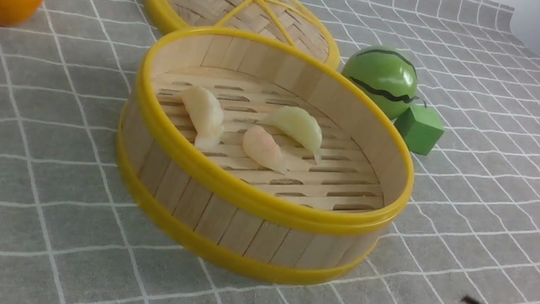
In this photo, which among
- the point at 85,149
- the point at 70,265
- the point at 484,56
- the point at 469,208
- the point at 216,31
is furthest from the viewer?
the point at 484,56

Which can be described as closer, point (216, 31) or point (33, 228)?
point (33, 228)

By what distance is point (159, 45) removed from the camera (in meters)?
0.493

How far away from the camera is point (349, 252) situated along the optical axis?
0.466 meters

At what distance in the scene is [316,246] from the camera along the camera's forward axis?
44.2cm

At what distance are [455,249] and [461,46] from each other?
0.524 m

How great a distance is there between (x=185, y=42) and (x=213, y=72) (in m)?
0.050

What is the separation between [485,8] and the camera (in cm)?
109.7

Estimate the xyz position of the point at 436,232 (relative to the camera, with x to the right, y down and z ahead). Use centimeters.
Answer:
(15.3, 7.4, 60.1)

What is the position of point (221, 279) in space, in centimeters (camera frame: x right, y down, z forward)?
(-3.3, 8.7, 43.8)

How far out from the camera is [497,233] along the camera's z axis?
0.645 meters

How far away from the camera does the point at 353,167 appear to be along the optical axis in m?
0.548

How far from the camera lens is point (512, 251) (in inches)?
24.95

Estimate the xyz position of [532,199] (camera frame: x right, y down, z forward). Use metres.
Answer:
(0.292, 0.054, 0.739)

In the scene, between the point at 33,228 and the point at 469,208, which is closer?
the point at 33,228

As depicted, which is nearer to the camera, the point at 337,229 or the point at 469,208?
the point at 337,229

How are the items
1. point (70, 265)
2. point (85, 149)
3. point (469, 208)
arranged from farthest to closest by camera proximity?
point (469, 208), point (85, 149), point (70, 265)

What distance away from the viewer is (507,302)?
0.561m

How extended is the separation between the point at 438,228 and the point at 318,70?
0.604ft

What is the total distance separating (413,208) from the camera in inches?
24.26

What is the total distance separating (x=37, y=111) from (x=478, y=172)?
0.481 m

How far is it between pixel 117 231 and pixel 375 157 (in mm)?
235

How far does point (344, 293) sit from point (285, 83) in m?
0.206
